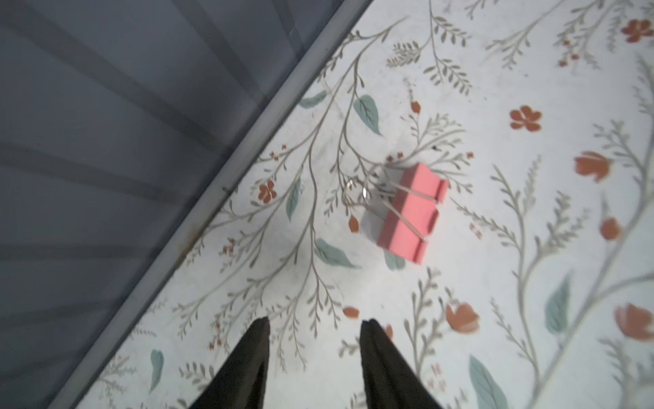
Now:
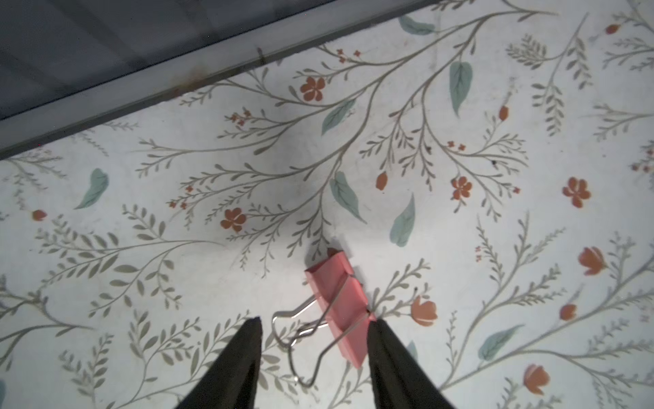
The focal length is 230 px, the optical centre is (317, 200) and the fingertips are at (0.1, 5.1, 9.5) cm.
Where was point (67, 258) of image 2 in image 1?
out of view
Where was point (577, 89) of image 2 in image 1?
[461, 48]
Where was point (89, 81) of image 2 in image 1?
[130, 286]
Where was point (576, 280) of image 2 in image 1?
[591, 193]
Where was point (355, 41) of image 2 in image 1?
[278, 140]
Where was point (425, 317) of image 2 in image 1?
[467, 322]
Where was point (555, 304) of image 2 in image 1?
[590, 230]
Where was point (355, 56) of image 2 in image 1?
[283, 149]
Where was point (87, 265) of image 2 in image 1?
out of view
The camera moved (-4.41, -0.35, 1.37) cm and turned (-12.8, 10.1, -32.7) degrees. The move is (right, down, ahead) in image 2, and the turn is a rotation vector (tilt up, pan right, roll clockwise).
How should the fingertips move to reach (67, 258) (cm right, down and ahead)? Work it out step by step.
Same point in image 1: out of view, so can't triangulate
Depth by eye ≈ 14.1 cm
Right of the camera ≈ -15.4 cm
Down from the camera ≈ 3.4 cm
From the fingertips = (right, down, depth) − fingertips = (-15.4, 3.4, 14.1) − (0.1, 5.1, 9.5) = (-15.5, -1.7, 4.6) cm
If I closed now, would that point be between the fingertips? no
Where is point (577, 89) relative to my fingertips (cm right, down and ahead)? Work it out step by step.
Same point in image 1: (461, 48)
Lens distortion: small, but non-square pixels can throw off triangulation
Depth by eye ≈ 14.4 cm
Right of the camera ≈ 16.4 cm
Down from the camera ≈ -6.5 cm
From the fingertips = (right, down, depth) − fingertips = (16.4, -6.5, 14.4) − (0.1, 5.1, 9.5) = (16.3, -11.6, 4.9) cm
If I closed now, would that point be between the fingertips? no
